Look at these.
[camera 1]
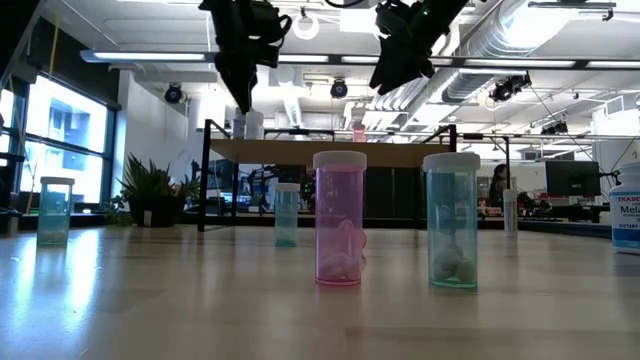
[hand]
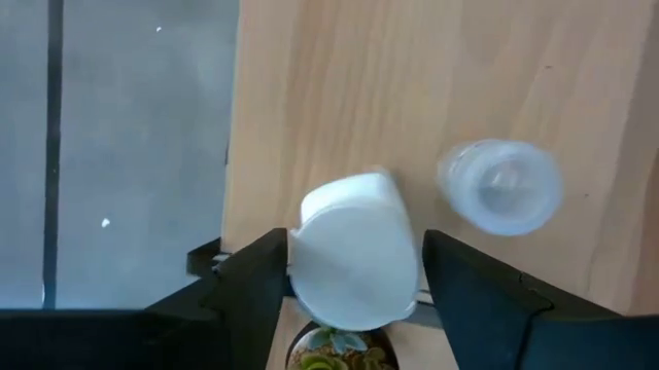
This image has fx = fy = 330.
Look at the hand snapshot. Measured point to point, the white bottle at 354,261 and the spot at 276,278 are 2.2 centimetres apart.
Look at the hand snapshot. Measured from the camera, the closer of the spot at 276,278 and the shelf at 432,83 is the spot at 276,278.
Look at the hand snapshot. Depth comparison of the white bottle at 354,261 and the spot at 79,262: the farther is the spot at 79,262.
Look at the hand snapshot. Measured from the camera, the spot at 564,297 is 6.4 centimetres away.
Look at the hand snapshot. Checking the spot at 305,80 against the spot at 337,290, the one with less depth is the spot at 337,290.
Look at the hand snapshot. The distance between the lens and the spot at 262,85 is 18.4 centimetres.
